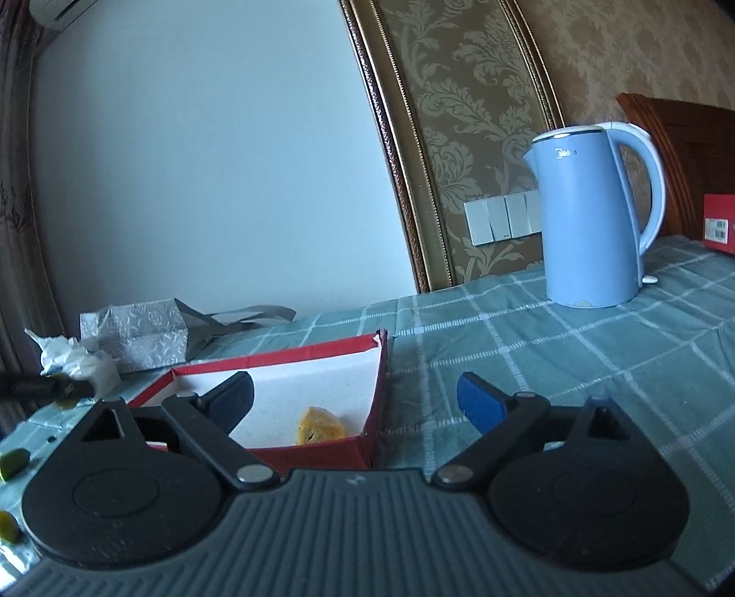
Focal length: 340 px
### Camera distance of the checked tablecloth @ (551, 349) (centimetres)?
Its depth is about 31.0cm.

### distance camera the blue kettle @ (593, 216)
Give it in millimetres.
It's about 345mm away.

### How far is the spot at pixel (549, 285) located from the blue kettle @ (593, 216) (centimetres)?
Around 12.6cm, point to point.

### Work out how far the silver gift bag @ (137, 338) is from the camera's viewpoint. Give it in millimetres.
Looks like 556mm.

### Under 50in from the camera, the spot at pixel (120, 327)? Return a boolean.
True

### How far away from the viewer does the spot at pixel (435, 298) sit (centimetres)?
The spot at pixel (435, 298) sits about 58.6cm away.

